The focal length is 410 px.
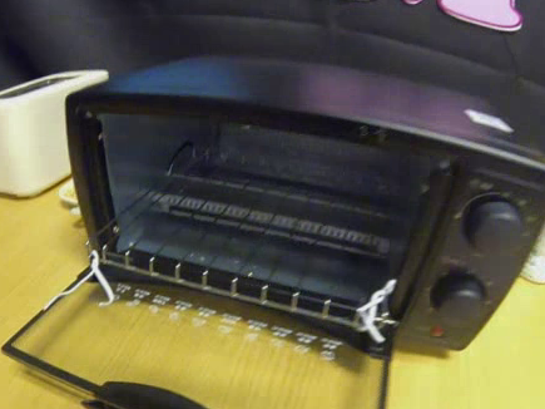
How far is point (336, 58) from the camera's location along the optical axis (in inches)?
26.40

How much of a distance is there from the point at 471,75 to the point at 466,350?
56.6 cm

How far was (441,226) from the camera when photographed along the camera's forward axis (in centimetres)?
24.6

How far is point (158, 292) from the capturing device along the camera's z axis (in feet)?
1.167

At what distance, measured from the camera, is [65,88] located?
47.7 cm

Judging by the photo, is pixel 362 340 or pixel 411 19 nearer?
pixel 362 340

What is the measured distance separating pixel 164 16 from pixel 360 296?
654 millimetres

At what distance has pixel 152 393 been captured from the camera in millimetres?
212

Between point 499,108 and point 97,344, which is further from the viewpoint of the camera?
point 499,108

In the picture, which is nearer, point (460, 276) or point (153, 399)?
point (153, 399)

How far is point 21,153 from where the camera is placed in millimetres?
456

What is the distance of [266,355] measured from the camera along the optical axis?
0.985 ft

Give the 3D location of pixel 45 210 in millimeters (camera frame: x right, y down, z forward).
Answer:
(-296, -5, 482)

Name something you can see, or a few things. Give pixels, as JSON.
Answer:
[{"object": "toaster oven", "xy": [308, 203]}]

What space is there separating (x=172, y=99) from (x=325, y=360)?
246 mm

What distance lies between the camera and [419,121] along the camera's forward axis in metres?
0.246

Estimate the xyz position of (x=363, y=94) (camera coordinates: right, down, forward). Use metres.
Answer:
(0.068, -0.100, 0.303)

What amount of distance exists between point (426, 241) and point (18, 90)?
568 mm
